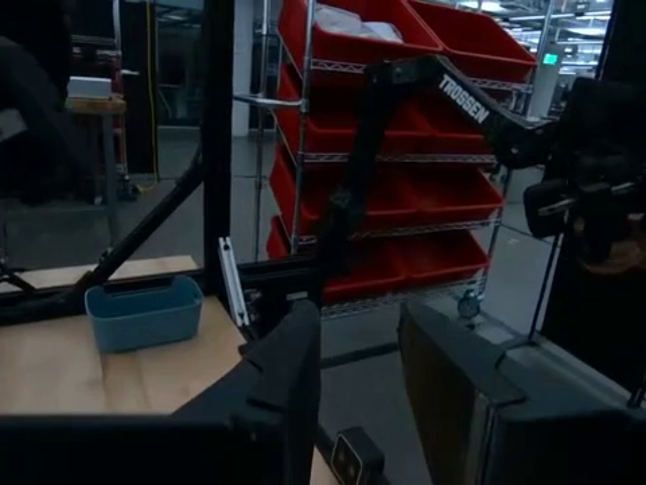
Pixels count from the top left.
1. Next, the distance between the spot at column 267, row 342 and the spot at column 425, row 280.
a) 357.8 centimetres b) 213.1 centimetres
b) 213.1 centimetres
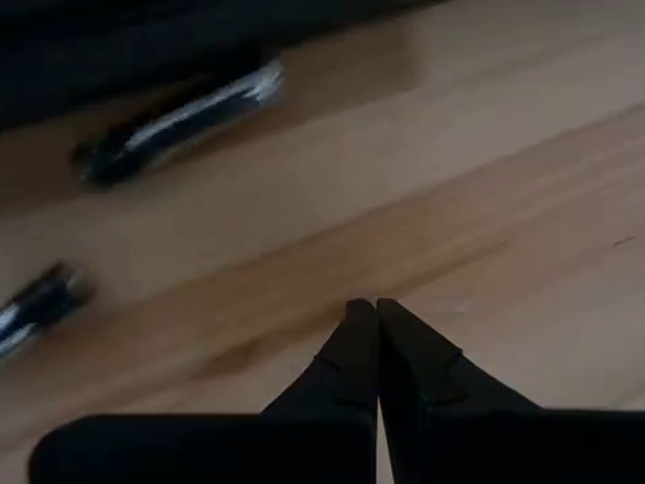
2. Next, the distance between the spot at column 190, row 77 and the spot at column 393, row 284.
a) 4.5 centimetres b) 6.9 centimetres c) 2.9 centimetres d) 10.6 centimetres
b) 6.9 centimetres
